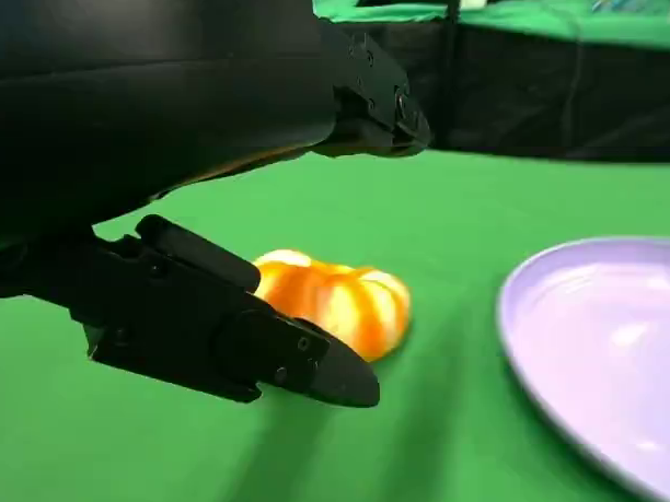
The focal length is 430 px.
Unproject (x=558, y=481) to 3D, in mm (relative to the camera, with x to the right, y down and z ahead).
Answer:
(92, 96, 173)

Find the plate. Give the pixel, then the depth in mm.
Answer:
(605,346), 227 mm

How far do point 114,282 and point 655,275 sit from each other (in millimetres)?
312

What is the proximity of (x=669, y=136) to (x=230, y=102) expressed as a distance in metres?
0.919

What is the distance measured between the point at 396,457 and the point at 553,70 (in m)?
0.785

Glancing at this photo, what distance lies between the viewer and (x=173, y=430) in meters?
0.208

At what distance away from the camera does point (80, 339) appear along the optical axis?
0.872 feet

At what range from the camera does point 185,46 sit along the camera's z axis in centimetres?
6.3

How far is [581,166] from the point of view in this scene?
43.0 cm

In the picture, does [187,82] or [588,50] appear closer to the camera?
[187,82]

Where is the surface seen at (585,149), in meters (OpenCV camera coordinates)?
(0.469, -0.192, 0.794)

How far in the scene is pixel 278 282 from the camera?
21.4cm

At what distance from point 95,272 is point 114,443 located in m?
0.166

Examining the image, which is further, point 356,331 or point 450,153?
point 450,153

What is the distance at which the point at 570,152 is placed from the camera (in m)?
0.804

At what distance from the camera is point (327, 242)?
0.341m

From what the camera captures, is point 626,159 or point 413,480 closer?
point 413,480

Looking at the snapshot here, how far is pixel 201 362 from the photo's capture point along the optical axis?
3.54 inches
